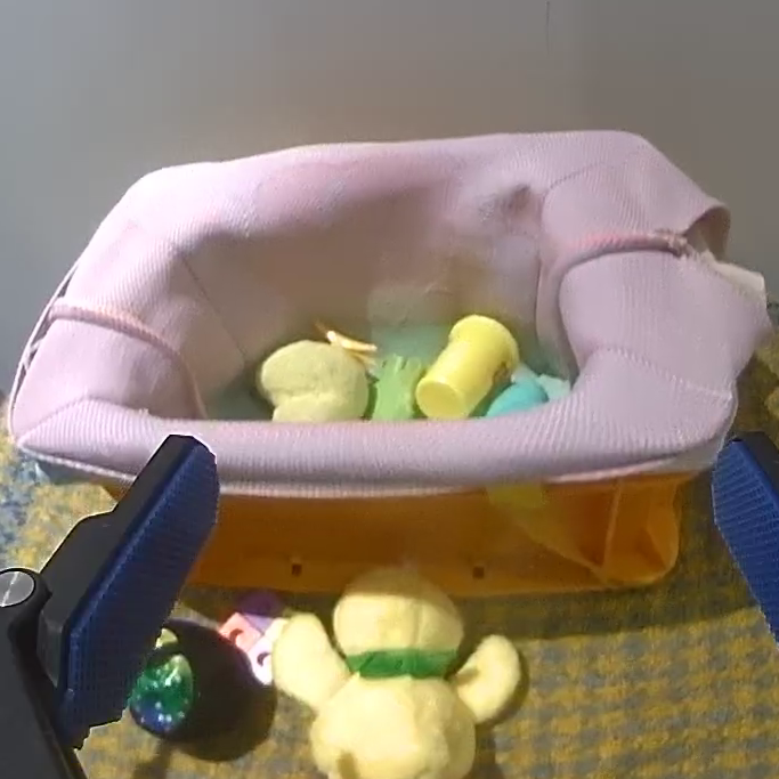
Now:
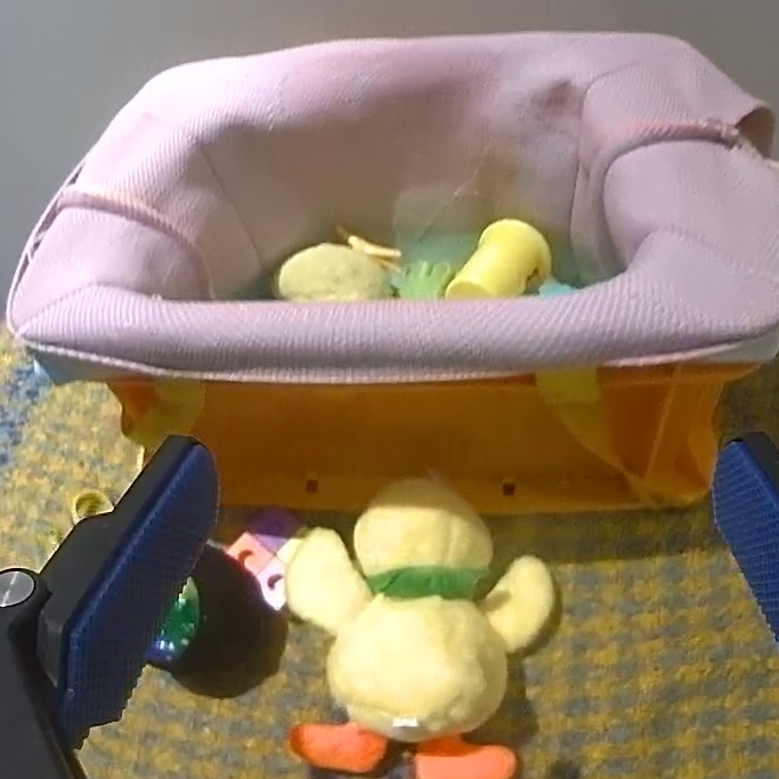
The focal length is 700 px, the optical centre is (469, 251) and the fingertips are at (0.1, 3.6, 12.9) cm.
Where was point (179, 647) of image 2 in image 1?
[176, 719]
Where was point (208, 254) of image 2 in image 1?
[192, 361]
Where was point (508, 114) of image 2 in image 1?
[471, 218]
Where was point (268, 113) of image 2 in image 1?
[244, 221]
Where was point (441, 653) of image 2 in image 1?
[410, 728]
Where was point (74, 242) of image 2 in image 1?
[66, 355]
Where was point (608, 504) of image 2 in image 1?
[572, 586]
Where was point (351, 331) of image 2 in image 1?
[317, 452]
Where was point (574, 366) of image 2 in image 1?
[519, 483]
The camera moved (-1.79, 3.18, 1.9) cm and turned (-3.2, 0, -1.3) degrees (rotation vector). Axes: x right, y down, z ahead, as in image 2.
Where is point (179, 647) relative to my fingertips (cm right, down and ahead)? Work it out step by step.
Match in image 1: (176, 719)
Lens distortion: too large to triangulate
Depth ≈ 23.7 cm
Right of the camera ≈ -12.0 cm
Down from the camera ≈ 16.4 cm
From the fingertips = (right, down, depth) − fingertips = (-12.0, 16.4, 23.7) − (0.1, 3.6, 12.9) = (-12.1, 12.8, 10.8) cm
Between the fingers? no
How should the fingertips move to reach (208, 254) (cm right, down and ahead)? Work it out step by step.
Match in image 1: (192, 361)
Lens distortion: too large to triangulate
Depth ≈ 32.4 cm
Right of the camera ≈ -12.7 cm
Down from the camera ≈ 0.2 cm
From the fingertips = (right, down, depth) − fingertips = (-12.7, 0.2, 32.4) − (0.1, 3.6, 12.9) = (-12.8, -3.4, 19.5) cm
Between the fingers? no
